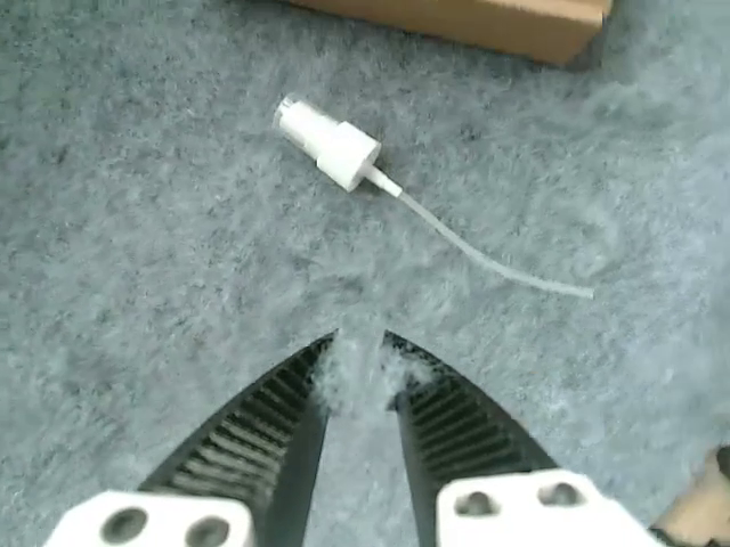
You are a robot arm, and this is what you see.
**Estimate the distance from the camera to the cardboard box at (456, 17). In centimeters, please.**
19.0

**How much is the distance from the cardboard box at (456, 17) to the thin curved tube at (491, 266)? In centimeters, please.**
9.8

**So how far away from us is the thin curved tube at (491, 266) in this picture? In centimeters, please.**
22.0

